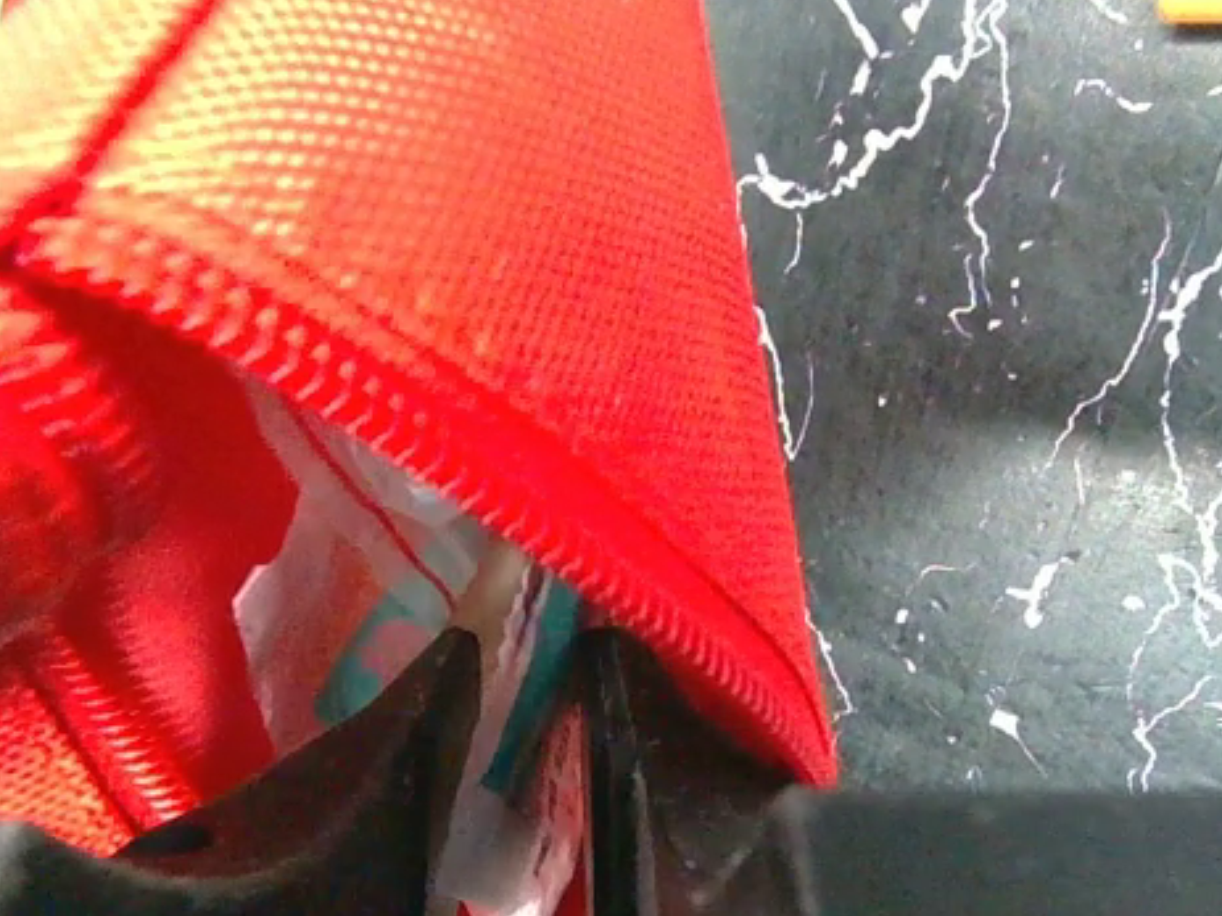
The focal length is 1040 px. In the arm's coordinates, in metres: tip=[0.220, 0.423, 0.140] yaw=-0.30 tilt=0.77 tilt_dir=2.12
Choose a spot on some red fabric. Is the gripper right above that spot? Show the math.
Red fabric: at (362, 149)
Going straight down, the gripper lands at: (528, 646)
Offset right in the picture ≈ 0.027 m (measured parallel to the ground, though from here the point appears left of the landing spot)
Offset up in the picture ≈ 0.070 m
Picture right, in the arm's axes = (cos(yaw), sin(yaw)) = (cos(-0.30), sin(-0.30)) = (0.955, -0.296)
Picture up, in the arm's axes = (-sin(yaw), cos(yaw)) = (0.296, 0.955)
Move = offset right × picture right + offset up × picture up = 0.027 × (0.955, -0.296) + 0.070 × (0.296, 0.955) = (0.047, 0.059) m
Target = tip + move = (0.220, 0.423) + (0.047, 0.059) = (0.267, 0.482) m
Distance to move = √(0.047² + 0.059²) = 0.075 m
Lined up (within 0.02 m)? 0.075 ≥ 0.02, so no
